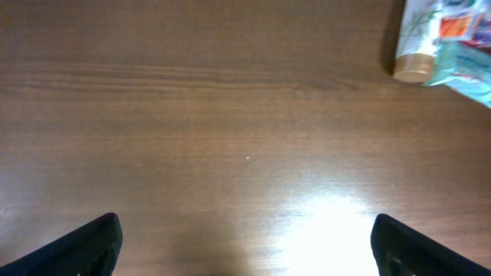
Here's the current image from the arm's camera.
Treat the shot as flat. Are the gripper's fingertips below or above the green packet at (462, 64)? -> Below
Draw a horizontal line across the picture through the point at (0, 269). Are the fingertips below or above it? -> Above
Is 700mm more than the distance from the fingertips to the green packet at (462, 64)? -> Yes
